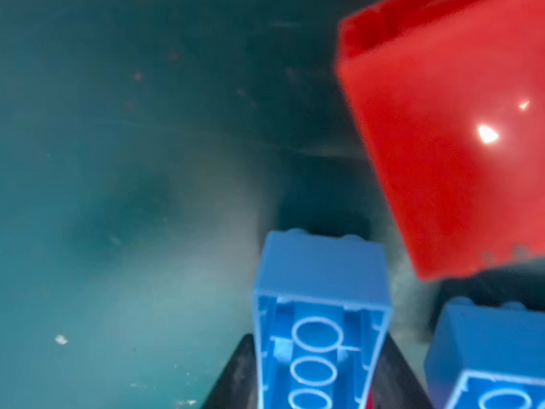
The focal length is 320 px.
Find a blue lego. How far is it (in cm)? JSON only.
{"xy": [320, 294], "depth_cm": 6.9}
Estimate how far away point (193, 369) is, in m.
0.139
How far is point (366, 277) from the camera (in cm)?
7.2
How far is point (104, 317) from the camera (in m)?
0.126
